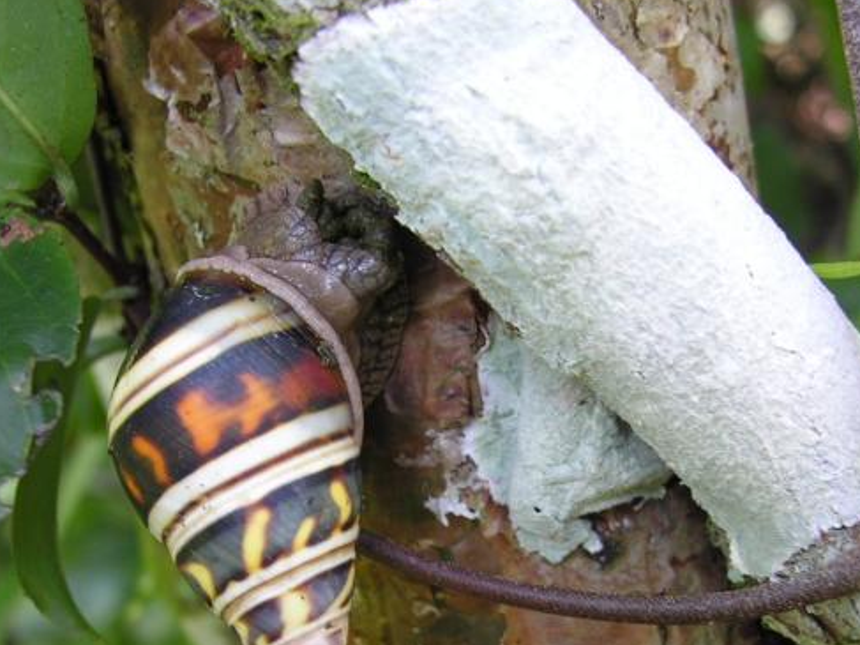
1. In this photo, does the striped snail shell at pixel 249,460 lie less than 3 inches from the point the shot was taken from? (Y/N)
N.
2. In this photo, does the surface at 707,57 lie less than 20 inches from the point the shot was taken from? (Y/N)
Y.
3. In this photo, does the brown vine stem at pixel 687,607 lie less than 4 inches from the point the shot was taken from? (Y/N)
N.
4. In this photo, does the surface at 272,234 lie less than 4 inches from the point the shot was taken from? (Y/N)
N.
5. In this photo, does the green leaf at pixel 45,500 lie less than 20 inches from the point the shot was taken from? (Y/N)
Y.
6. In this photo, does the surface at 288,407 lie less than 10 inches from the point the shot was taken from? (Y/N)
Y.
